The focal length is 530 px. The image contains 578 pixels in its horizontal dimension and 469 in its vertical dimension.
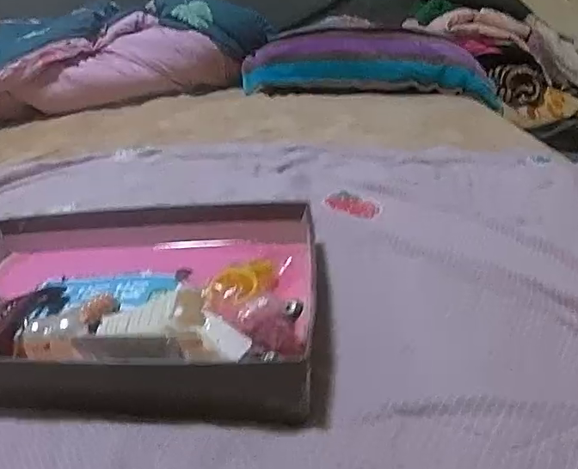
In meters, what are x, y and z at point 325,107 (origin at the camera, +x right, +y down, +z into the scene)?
(0.082, -0.265, 1.084)

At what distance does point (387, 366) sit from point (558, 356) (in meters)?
0.117

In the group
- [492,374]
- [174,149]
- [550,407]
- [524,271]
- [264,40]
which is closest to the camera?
[550,407]

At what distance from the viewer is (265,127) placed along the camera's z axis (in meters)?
0.926

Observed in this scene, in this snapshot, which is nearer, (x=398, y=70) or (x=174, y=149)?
(x=174, y=149)

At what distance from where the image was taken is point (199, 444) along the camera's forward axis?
241mm

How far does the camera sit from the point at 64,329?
0.284 metres

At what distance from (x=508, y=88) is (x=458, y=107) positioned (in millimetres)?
567

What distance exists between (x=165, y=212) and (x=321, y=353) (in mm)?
222

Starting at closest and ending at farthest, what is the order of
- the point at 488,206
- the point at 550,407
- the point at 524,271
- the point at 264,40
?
the point at 550,407 → the point at 524,271 → the point at 488,206 → the point at 264,40

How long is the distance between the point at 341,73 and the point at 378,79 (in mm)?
89

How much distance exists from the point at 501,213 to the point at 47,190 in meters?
0.528

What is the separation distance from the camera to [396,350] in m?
0.309

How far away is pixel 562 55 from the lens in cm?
151.4

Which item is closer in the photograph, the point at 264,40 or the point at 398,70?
the point at 398,70

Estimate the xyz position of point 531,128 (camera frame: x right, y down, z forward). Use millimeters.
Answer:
(779, -360, 1538)

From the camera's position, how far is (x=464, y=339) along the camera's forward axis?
0.316m

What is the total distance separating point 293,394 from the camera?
25.4 centimetres

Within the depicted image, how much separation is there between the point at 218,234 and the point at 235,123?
1.825ft

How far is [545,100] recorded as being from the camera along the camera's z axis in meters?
1.547

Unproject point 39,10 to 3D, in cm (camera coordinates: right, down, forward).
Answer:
(-99.4, -101.4, 195.2)

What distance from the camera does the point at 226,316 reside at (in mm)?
309

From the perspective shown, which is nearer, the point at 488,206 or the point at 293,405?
the point at 293,405
